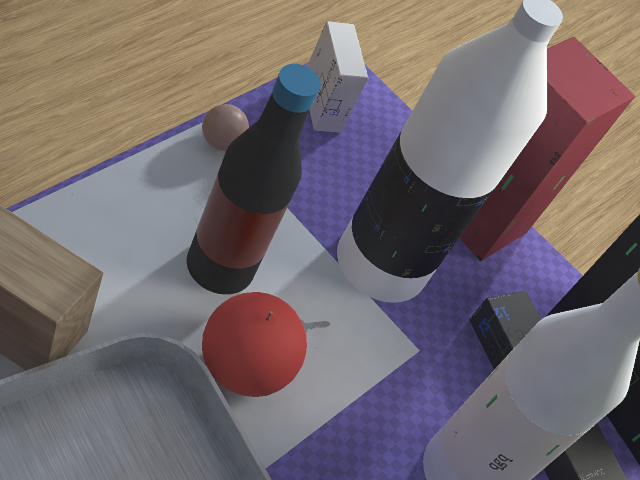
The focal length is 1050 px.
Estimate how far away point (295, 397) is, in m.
0.84
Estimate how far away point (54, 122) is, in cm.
215.3
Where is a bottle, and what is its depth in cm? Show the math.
Position in the image: (450, 155)
Endpoints: (408, 119), (504, 174)
Apparent size = sqrt((504 - 408)**2 + (174 - 119)**2) = 111 px
Physical size ~ 8.5 cm
Depth = focal length * physical size / apparent size = 1050 * 8.5 / 111 = 80.4 cm
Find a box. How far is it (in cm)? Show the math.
Position in the image: (336, 76)
Endpoints: (334, 22), (341, 131)
Apparent size = sqrt((341 - 334)**2 + (131 - 22)**2) = 109 px
Physical size ~ 10.5 cm
Depth = focal length * physical size / apparent size = 1050 * 10.5 / 109 = 101.1 cm
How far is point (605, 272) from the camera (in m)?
0.90
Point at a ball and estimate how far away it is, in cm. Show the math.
Position in the image: (223, 125)
Endpoints: (207, 140), (238, 109)
Apparent size = sqrt((238 - 207)**2 + (140 - 109)**2) = 44 px
Physical size ~ 4.0 cm
Depth = focal length * physical size / apparent size = 1050 * 4.0 / 44 = 95.5 cm
